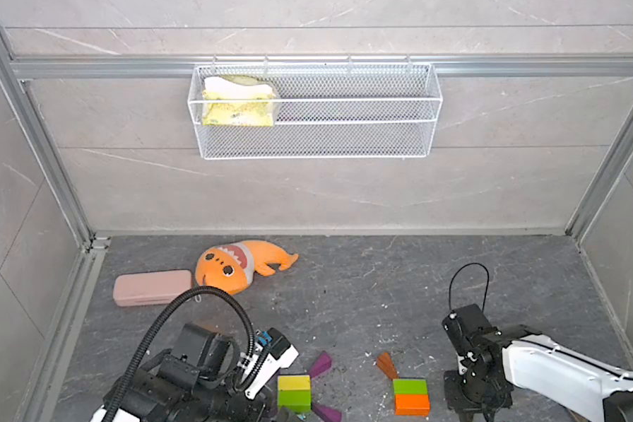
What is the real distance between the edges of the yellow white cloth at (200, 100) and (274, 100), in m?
0.13
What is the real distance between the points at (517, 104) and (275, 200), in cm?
54.3
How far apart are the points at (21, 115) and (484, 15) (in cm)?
86.7
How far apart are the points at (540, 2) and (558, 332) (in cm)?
62.2
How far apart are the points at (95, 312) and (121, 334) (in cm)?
9.5
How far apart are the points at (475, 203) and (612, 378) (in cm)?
72.0
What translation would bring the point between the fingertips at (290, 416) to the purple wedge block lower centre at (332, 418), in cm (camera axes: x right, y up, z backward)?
7.0, -4.8, -16.8
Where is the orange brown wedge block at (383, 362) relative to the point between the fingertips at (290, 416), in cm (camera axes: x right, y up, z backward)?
17.3, 4.1, -23.6
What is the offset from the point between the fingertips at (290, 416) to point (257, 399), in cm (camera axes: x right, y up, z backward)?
-4.0, 4.7, 9.2
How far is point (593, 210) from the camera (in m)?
1.20
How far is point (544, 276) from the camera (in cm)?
115.5
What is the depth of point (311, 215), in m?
1.23
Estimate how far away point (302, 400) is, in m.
0.93
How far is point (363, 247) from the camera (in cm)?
120.4
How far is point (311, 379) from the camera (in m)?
0.96
